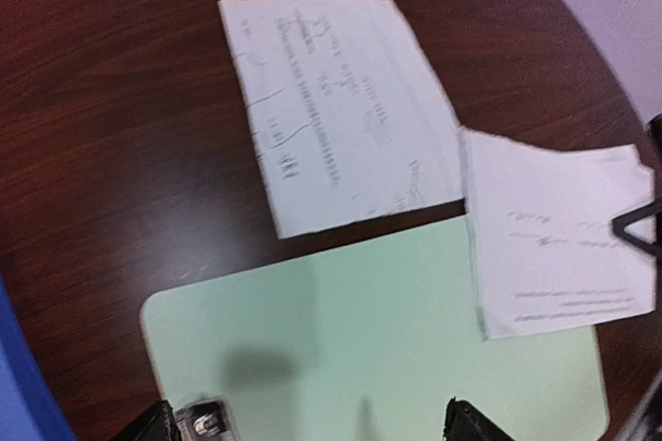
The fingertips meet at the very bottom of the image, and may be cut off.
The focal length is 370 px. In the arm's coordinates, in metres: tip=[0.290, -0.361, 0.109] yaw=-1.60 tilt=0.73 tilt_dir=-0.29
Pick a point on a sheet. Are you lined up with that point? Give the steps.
Sheet: pixel (353, 120)
Where the gripper would land if lowered vertically: (271, 382)
Offset right in the image ~ 0.047 m
Offset up in the image ~ 0.156 m
Image right, in the arm's axes = (cos(yaw), sin(yaw)) = (cos(-1.60), sin(-1.60)) = (-0.029, -1.000)
Image up, in the arm's axes = (-sin(yaw), cos(yaw)) = (1.000, -0.029)
Move = offset right * image right + offset up * image up = 0.047 * (-0.029, -1.000) + 0.156 * (1.000, -0.029) = (0.155, -0.052) m
Goal = tip + move = (0.290, -0.361) + (0.155, -0.052) = (0.445, -0.413) m
Length of the move = sqrt(0.155**2 + (-0.052)**2) = 0.163 m
Lined up (within 0.02 m)? 0.163 >= 0.02, so no
